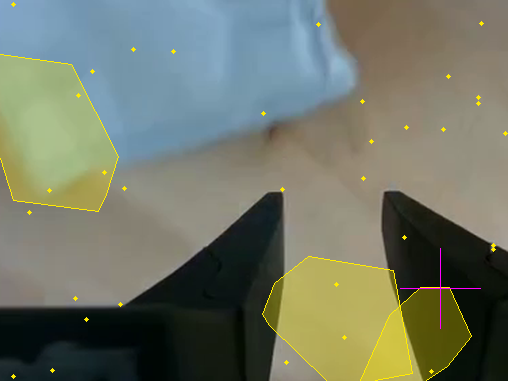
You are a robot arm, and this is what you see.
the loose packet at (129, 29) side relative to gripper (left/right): left
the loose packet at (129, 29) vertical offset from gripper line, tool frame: up 1.8in
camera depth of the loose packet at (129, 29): 3.9in
